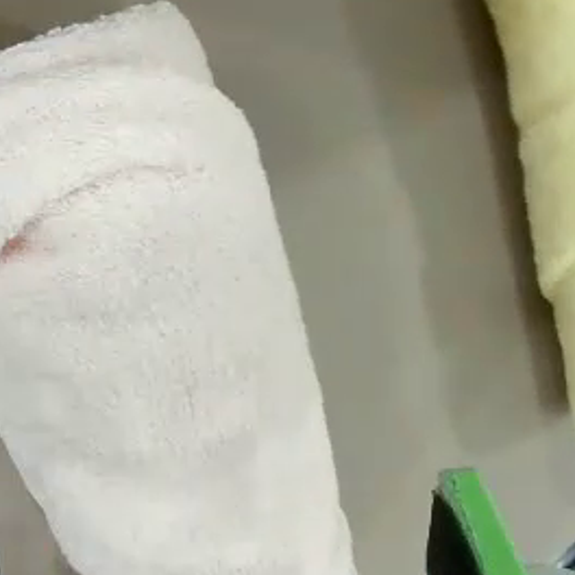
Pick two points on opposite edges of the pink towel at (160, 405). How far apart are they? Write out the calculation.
Physical size ≈ 6.7 cm
Edges: (9, 454), (310, 357)
Apparent size = √((310 - 9)² + (454 - 357)²) = 316 px
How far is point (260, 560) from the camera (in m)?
0.17
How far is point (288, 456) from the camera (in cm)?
16.6
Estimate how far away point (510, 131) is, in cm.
26.9
